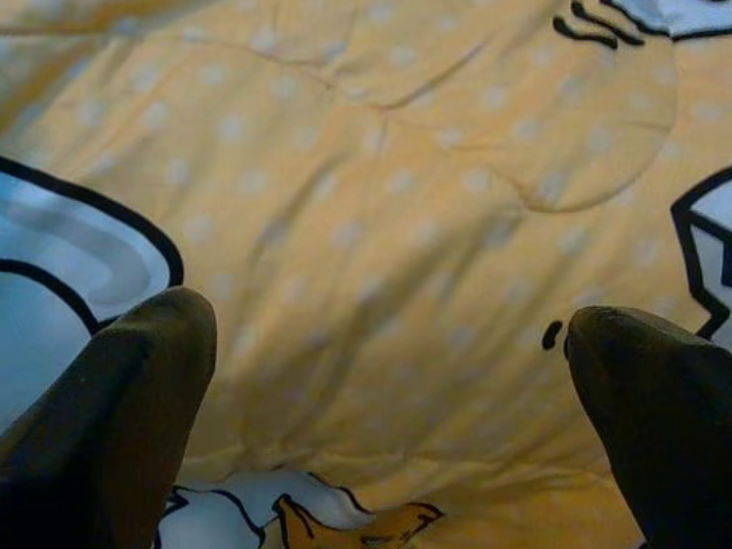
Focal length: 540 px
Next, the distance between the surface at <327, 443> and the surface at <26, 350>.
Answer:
roughly 5.8 in
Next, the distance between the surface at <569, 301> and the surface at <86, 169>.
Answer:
roughly 7.7 in
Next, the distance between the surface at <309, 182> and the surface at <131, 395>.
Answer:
roughly 6.0 in
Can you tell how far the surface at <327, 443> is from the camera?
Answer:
The camera is 11.2 in from the surface at <327, 443>.
